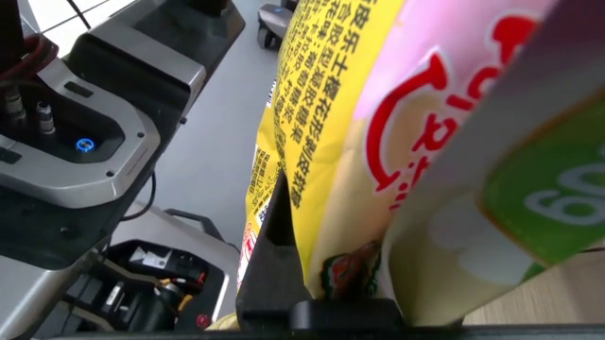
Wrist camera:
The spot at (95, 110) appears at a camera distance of 34.2 centimeters.
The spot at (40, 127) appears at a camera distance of 31.5 centimeters.
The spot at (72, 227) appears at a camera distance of 28.2 centimeters.
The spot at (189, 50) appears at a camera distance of 46.3 centimeters.
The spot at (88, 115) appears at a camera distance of 34.0 centimeters.
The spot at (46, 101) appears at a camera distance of 31.6 centimeters.
